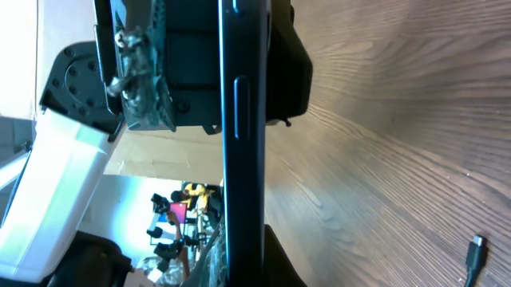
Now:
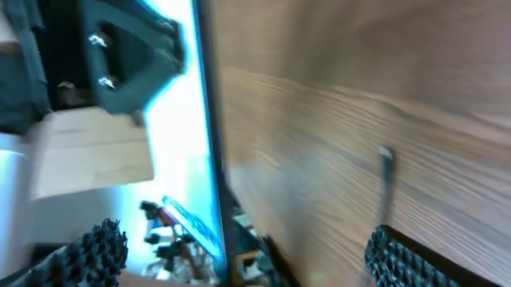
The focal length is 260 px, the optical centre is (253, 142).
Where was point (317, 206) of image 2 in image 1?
[361, 264]
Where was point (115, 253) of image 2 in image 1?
on the gripper
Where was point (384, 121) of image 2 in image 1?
[481, 205]
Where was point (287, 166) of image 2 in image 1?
[332, 209]
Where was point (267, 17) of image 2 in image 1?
[345, 55]
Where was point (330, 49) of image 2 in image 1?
[422, 108]
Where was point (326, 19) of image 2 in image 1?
[423, 76]
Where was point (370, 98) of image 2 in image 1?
[466, 174]
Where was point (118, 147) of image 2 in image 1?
[156, 141]
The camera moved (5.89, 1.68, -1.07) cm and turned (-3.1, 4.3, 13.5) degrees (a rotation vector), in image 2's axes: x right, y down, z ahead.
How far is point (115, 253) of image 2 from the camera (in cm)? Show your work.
In image 1: it moves with the camera, so can't triangulate
Depth ≈ 8.5 cm
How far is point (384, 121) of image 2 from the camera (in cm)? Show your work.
In image 1: (481, 205)
Lens distortion: small
With the camera's turn undone = (481, 205) rotated by (3.1, -4.3, -13.5) degrees = (454, 138)
Parallax in x = 454 − 384 = 70 px
Pixels from centre = 454 − 253 = 201 px
Depth = (focal length × move right − pixels from centre × move ahead) ÷ parallax = (260 × 5.89 − 201 × (-1.07)) ÷ 70 = (1531.4 − (-215.07)) ÷ 70 = 1746.47 ÷ 70 = 24.9 cm
